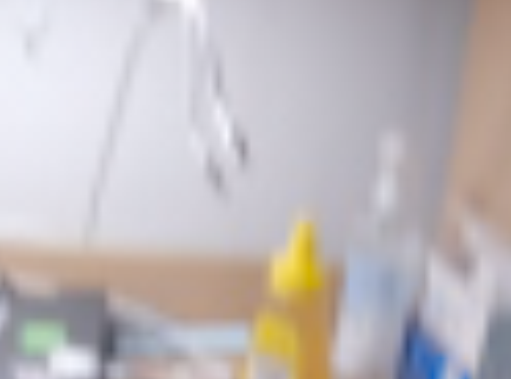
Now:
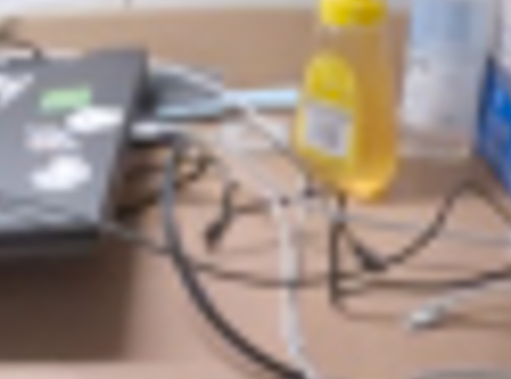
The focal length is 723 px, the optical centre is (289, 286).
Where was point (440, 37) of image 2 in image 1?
[372, 295]
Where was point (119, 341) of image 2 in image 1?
out of view
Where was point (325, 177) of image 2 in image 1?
out of view
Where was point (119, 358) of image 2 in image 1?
out of view
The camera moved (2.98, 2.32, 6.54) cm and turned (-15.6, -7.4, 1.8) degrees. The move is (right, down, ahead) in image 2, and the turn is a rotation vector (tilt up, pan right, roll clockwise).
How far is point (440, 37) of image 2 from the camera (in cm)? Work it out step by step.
In image 1: (372, 295)
Lens distortion: too large to triangulate
Depth ~ 44.0 cm
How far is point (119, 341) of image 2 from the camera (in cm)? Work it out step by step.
In image 1: out of view, so can't triangulate
Depth ~ 33.0 cm
